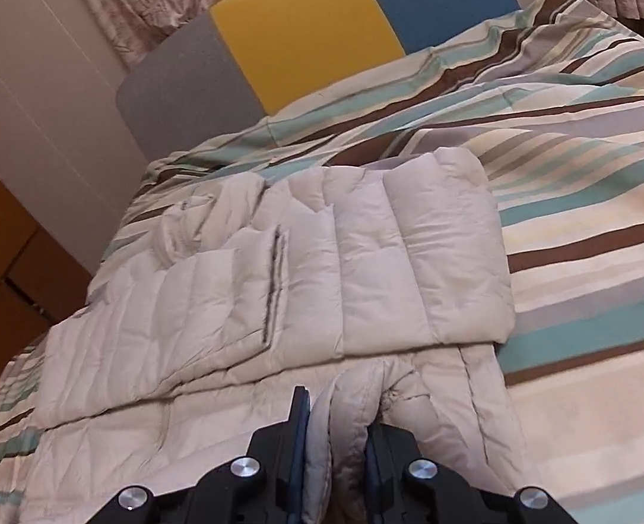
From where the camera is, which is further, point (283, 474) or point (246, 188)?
point (246, 188)

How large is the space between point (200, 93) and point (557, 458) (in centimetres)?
102.0

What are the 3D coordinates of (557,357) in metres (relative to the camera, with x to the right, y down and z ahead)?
(0.136, 0.051, 0.176)

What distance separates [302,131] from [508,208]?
2.090 ft

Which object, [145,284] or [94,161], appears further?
[94,161]

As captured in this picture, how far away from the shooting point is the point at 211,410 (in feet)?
0.76

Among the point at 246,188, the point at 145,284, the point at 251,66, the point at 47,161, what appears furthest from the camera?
the point at 47,161

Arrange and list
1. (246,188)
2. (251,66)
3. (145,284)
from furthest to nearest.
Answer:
(251,66) → (246,188) → (145,284)

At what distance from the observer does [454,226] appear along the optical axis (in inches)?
8.92

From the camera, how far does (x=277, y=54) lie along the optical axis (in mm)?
819

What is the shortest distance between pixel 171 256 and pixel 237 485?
0.37m

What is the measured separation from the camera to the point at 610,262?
19.7cm

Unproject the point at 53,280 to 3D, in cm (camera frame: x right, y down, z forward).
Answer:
(-130.4, 4.0, 144.1)

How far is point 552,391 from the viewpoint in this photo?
0.16 metres

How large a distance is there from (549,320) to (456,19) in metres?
0.89

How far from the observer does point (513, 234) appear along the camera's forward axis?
255 millimetres

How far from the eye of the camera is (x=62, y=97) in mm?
1085

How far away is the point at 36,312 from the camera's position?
4.203 feet

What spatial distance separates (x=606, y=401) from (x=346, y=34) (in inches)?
35.90

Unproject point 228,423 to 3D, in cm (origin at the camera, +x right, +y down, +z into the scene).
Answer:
(-6.1, 10.2, 21.4)

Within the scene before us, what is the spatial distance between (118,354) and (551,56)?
2.927 ft

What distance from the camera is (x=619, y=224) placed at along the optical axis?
0.21m

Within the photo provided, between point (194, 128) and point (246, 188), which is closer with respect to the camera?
point (246, 188)
